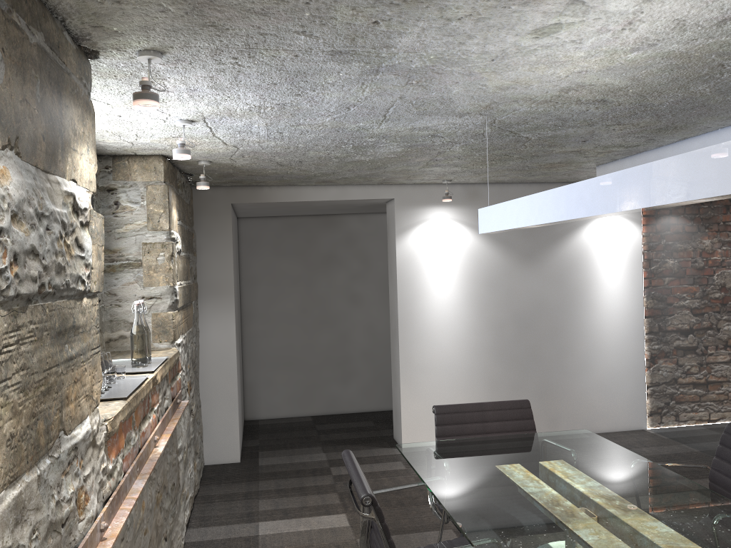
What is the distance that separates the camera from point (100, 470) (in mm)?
1801

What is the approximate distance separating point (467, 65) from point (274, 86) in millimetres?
686

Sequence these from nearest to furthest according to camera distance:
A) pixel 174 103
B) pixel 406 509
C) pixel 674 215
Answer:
pixel 174 103 < pixel 406 509 < pixel 674 215

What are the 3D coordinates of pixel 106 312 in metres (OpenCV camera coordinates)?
(-1.41, 0.21, 3.45)

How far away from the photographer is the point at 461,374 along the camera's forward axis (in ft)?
17.1

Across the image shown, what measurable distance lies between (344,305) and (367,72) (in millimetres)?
4420

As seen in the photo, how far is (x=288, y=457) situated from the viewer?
5.01 m

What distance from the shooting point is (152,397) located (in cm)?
269

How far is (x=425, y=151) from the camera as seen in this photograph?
366cm

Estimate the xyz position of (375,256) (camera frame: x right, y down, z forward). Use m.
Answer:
(0.10, -0.18, 6.48)

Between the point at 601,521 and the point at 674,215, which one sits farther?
the point at 674,215

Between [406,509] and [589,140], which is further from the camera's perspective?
[406,509]

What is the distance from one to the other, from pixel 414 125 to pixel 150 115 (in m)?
1.17

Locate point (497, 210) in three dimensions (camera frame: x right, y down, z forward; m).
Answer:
(0.55, -0.26, 2.61)

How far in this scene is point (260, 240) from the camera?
6280mm

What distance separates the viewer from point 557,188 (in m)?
2.09

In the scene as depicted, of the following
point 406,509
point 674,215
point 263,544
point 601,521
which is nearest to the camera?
point 601,521

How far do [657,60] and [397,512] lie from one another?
2.87 meters

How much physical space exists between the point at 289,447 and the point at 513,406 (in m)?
2.78

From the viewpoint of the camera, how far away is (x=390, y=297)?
17.8 ft

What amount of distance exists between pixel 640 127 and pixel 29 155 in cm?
281

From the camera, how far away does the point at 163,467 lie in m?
2.92
